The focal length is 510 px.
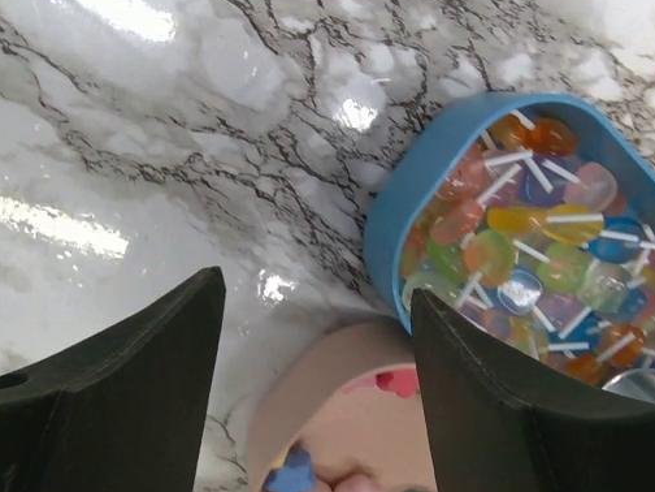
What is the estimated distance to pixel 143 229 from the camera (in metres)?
0.19

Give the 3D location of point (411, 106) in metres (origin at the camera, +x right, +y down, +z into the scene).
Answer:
(0.033, -0.055, 0.200)

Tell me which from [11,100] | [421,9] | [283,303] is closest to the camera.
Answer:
[11,100]

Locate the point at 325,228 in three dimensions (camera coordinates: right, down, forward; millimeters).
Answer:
(-1, -7, 207)

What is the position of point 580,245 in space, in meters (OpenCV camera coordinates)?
(0.110, 0.000, 0.218)

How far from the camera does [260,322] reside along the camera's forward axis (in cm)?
21.4

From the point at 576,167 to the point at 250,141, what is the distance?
0.13 metres

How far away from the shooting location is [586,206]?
0.663 feet

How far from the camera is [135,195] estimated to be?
18.6cm

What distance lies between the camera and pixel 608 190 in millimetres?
205

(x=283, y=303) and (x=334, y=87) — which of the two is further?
(x=283, y=303)

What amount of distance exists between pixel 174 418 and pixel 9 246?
0.369 ft

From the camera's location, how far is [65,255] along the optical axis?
0.19 metres

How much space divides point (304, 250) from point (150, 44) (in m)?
0.09

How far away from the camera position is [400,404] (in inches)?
9.37

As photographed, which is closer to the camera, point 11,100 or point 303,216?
point 11,100

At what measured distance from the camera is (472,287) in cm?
19.9

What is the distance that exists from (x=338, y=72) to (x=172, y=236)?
0.288ft

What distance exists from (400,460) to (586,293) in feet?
0.39

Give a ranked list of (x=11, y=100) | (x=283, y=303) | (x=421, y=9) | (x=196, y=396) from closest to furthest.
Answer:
1. (x=196, y=396)
2. (x=11, y=100)
3. (x=421, y=9)
4. (x=283, y=303)

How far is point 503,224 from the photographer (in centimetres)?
20.0

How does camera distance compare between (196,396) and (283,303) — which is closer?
(196,396)

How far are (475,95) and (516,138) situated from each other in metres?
0.03
